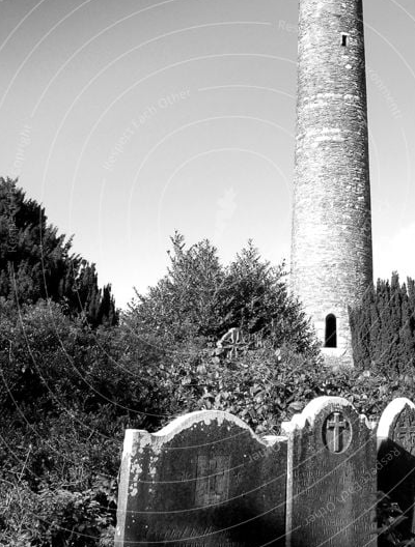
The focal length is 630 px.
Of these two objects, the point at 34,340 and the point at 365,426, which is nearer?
the point at 365,426

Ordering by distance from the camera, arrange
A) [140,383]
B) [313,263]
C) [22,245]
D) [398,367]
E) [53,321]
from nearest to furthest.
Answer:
[140,383] < [53,321] < [398,367] < [22,245] < [313,263]

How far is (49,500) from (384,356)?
44.4 feet

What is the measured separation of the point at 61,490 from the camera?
4544 mm

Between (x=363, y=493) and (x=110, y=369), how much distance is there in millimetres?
3161

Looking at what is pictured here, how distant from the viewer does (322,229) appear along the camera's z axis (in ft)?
66.8

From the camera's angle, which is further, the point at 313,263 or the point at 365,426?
the point at 313,263

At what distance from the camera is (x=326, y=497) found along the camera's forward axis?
4.74 metres

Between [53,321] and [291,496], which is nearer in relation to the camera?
[291,496]

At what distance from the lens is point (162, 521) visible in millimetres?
4184

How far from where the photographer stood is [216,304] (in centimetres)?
1350

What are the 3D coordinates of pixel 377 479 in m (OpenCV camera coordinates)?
(1.39, 1.68, 5.18)

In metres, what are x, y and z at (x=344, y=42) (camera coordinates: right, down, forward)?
(4.75, -7.97, 21.21)

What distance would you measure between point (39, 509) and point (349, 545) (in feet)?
7.47

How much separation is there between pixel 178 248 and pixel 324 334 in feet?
22.7

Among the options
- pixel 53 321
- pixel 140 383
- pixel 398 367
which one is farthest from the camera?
pixel 398 367

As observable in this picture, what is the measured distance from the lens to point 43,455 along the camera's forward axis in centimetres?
572

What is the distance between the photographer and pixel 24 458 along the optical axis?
5.54 meters

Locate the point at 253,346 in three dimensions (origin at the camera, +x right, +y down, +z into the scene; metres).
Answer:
(0.77, 1.21, 10.44)

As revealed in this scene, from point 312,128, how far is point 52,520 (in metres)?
18.5

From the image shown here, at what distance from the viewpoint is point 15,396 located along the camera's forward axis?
6890 mm

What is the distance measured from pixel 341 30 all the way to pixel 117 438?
749 inches

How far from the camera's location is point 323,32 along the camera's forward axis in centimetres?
2128
